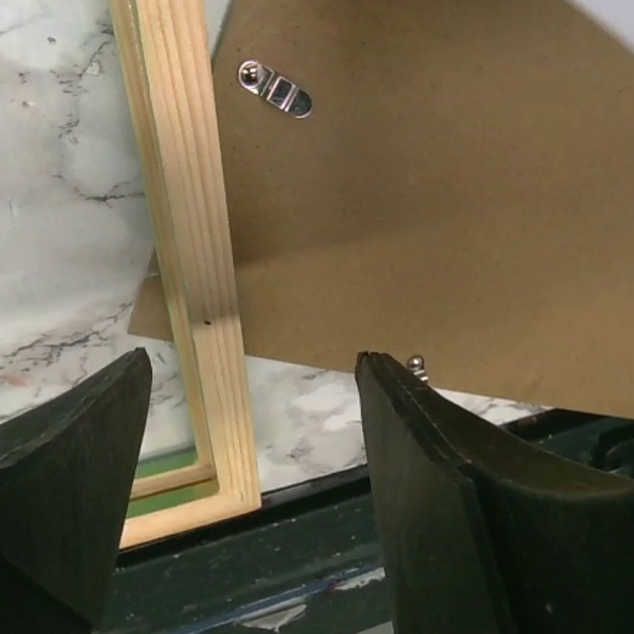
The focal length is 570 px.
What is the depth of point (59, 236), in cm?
16.4
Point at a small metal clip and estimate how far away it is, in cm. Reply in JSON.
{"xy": [258, 79], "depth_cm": 15.6}
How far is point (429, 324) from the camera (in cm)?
22.2
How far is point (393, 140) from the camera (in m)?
0.177
